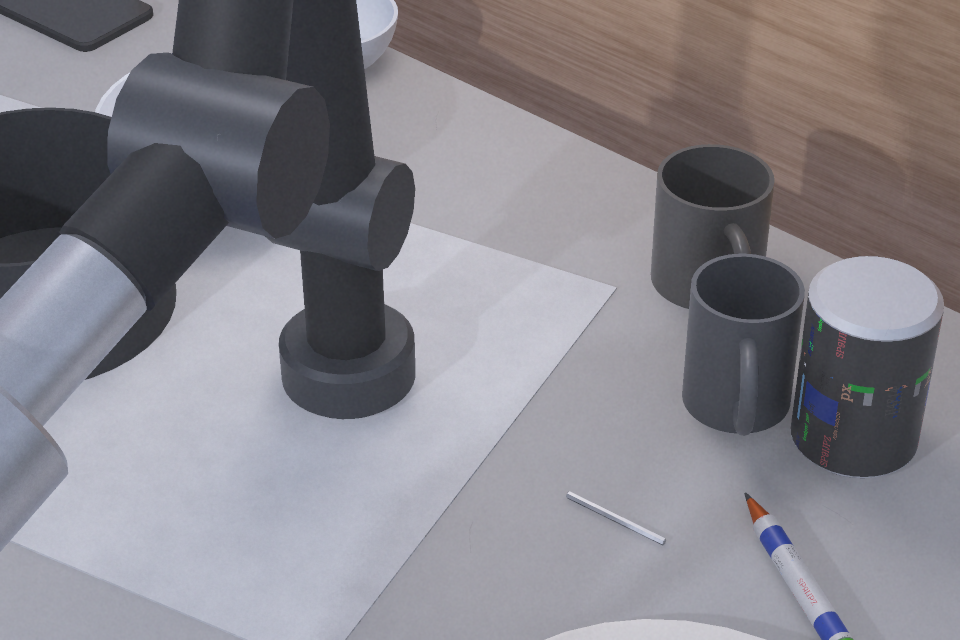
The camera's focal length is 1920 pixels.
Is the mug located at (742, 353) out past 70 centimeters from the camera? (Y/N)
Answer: Y
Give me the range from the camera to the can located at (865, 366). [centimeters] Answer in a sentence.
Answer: From the viewpoint of this photo, the can located at (865, 366) is 104.4 centimeters away.
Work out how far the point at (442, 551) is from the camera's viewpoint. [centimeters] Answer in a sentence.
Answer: Measured from the camera, the point at (442, 551) is 105.6 centimeters away.
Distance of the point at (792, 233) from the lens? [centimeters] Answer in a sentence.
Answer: From where the picture was taken, the point at (792, 233) is about 142.4 centimeters away.
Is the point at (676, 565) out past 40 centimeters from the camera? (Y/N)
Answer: Y
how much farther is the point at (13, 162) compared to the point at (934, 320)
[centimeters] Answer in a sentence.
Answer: The additional distance from the camera to the point at (13, 162), beyond the point at (934, 320), is 20.7 centimeters.
